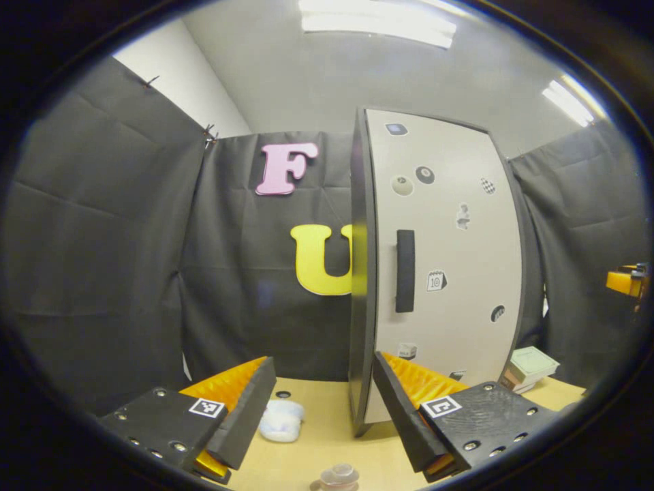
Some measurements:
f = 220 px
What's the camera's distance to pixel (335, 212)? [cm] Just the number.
96.8

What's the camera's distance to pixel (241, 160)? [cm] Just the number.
100.7

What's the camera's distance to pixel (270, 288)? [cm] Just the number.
85.5

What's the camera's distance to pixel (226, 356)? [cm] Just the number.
78.5

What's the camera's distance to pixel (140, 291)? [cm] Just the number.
57.0

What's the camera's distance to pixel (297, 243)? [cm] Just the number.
89.6

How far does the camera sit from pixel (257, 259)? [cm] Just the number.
88.0

